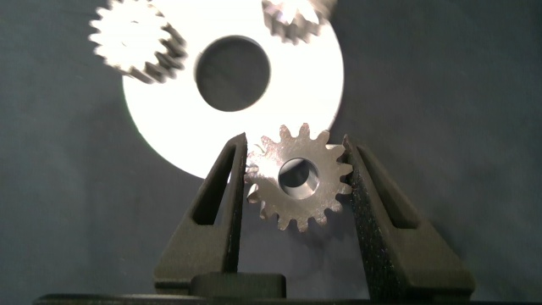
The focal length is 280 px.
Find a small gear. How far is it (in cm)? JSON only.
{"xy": [140, 47], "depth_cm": 15.1}
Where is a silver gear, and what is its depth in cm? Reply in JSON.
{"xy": [300, 206], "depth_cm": 10.9}
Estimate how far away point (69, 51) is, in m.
0.183
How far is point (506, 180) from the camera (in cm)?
18.7
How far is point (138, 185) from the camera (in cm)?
18.2
